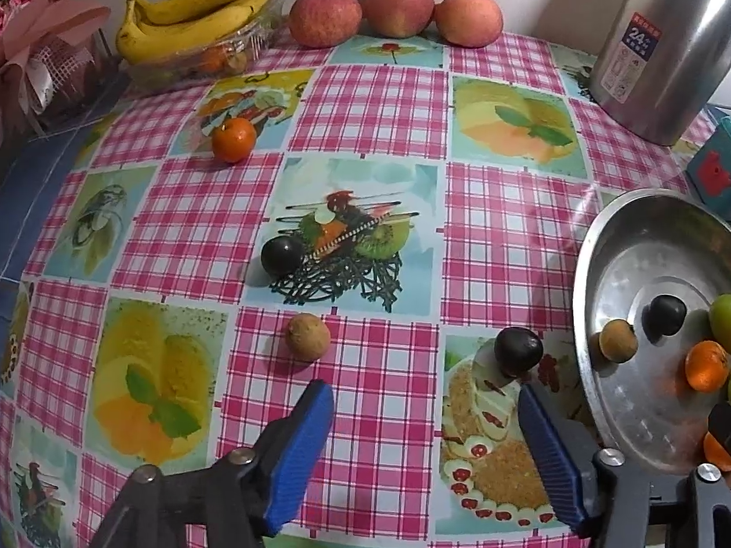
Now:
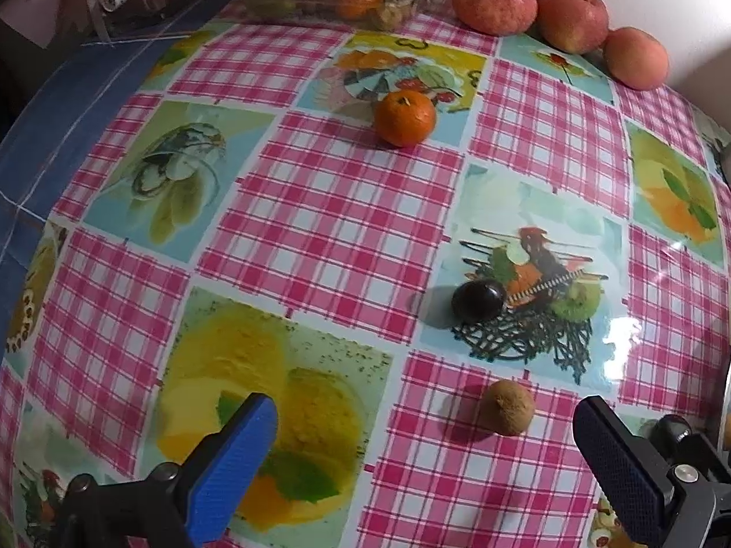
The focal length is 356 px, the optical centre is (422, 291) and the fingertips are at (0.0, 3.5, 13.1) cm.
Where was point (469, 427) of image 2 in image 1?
[288, 362]
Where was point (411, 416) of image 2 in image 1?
[244, 358]
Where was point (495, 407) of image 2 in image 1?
[289, 335]
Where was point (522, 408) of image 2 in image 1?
[307, 330]
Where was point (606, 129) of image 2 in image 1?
[426, 90]
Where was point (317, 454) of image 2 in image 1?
[184, 398]
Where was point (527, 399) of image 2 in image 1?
[313, 324]
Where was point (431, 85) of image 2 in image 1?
[264, 107]
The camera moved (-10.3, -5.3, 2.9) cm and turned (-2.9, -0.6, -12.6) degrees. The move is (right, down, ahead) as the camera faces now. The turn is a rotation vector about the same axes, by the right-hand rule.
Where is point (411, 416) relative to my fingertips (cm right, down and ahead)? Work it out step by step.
In image 1: (244, 358)
Lens distortion: too large to triangulate
Estimated depth ≈ 16.2 cm
Right of the camera ≈ -0.5 cm
Down from the camera ≈ 6.0 cm
From the fingertips = (right, down, depth) − fingertips = (-0.5, 6.0, 16.2) − (0.0, 3.5, 13.1) = (-0.5, 2.5, 3.1) cm
Is that point where the fingertips would close? no
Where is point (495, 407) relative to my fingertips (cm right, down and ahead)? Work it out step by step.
In image 1: (289, 335)
Lens distortion: small
Corrected for the turn = (289, 335) rotated by (2.9, 0.6, 12.6) degrees = (289, 287)
Parallax in x = 289 − 495 = -206 px
Pixels from centre = 289 − 422 = -133 px
Depth = (focal length × move right − pixels from centre × move ahead) / parallax = (356 × (-10.3) − (-133) × 2.9) / (-206) = (-3666.8 − (-385.7)) / (-206) = -3281.1 / (-206) = 15.9 cm
Right of the camera ≈ 3.4 cm
Down from the camera ≈ 5.5 cm
From the fingertips = (right, down, depth) − fingertips = (3.4, 5.5, 15.9) − (0.0, 3.5, 13.1) = (3.4, 2.0, 2.8) cm
Is that point where the fingertips would close? no
